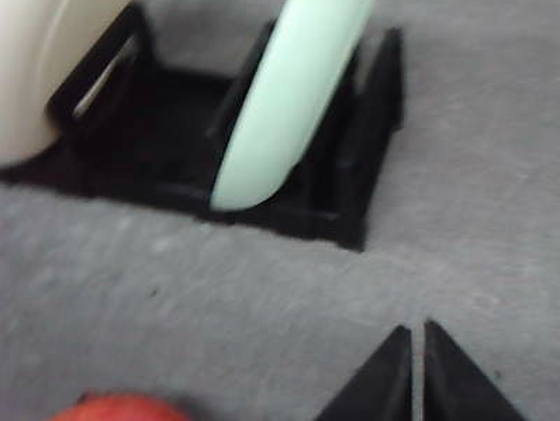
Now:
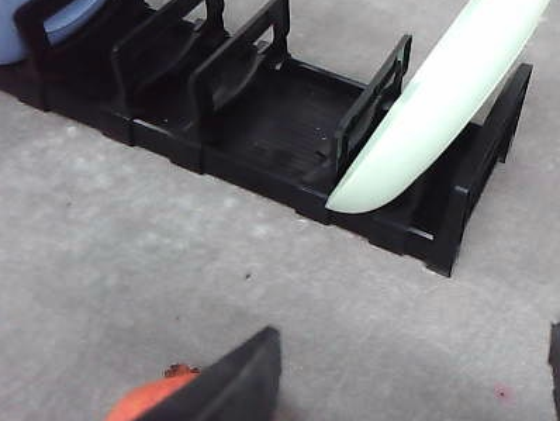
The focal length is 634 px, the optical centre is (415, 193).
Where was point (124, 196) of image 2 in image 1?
[12, 238]
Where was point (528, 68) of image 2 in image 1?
[395, 32]
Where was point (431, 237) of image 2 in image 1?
[334, 216]
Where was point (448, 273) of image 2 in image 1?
[360, 249]
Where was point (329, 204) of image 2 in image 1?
[212, 206]
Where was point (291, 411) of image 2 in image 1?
[217, 416]
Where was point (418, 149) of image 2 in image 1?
[285, 131]
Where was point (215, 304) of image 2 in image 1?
[126, 328]
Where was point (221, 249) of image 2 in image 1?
[123, 272]
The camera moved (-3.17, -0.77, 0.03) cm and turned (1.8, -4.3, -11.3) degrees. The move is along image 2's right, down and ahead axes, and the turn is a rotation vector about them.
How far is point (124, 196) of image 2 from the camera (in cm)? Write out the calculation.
Match in image 1: (12, 238)
Lens distortion: small
With the camera's turn undone = (12, 238) rotated by (-1.8, 4.3, 11.3) degrees = (73, 184)
Parallax in x = 73 - 124 = -51 px
Pixels from centre = 73 - 415 = -342 px
Depth = (focal length * move right - pixels from centre * move ahead) / parallax = (634 * (-3.17) - (-342) * 0.03) / (-51) = (-2009.78 - (-10.26)) / (-51) = -1999.52 / (-51) = 39.2 cm
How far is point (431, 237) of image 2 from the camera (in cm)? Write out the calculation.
Match in image 1: (334, 216)
Lens distortion: small
With the camera's turn undone = (334, 216) rotated by (-1.8, 4.3, 11.3) degrees = (377, 224)
Parallax in x = 377 - 431 = -54 px
Pixels from centre = 377 - 415 = -38 px
Depth = (focal length * move right - pixels from centre * move ahead) / parallax = (634 * (-3.17) - (-38) * 0.03) / (-54) = (-2009.78 - (-1.14)) / (-54) = -2008.64 / (-54) = 37.2 cm
